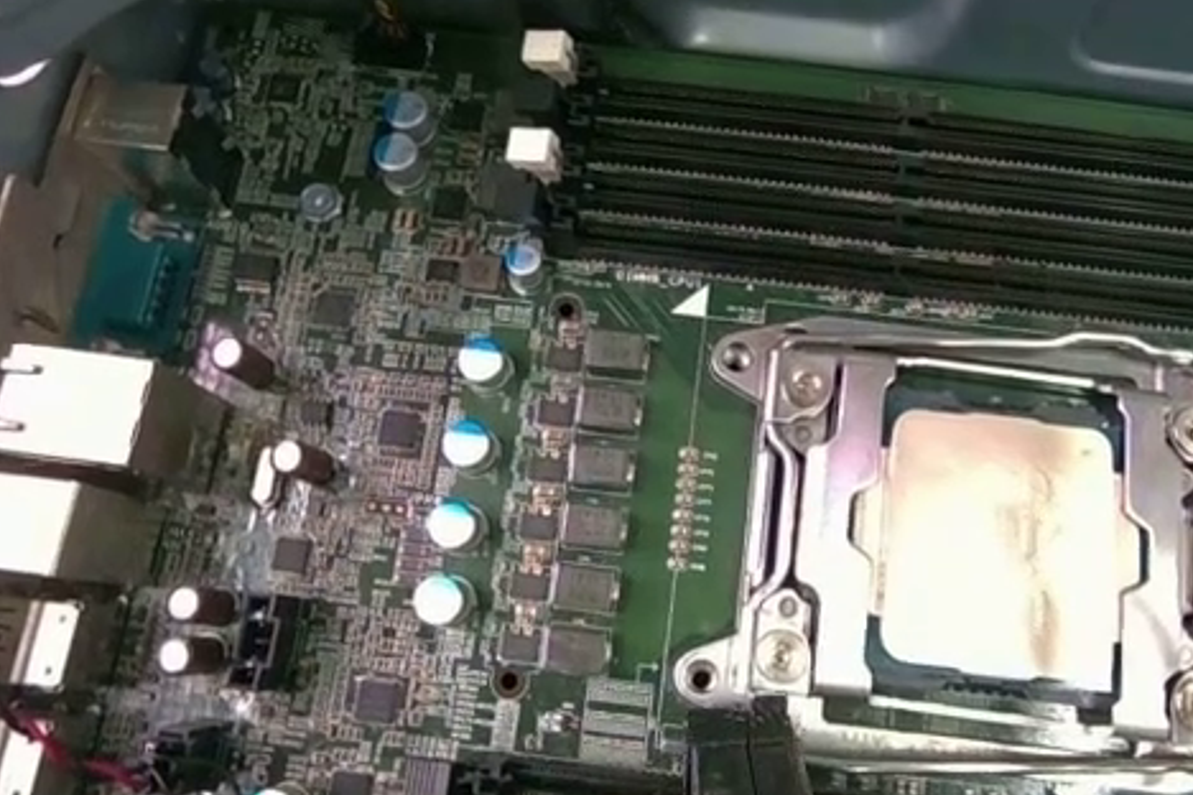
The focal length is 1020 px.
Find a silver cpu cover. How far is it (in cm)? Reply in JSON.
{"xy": [985, 584], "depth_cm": 16.7}
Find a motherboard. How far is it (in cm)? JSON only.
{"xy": [556, 396], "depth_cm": 18.2}
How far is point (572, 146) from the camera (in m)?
0.18
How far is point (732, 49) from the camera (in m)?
0.20
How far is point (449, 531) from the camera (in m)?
0.17
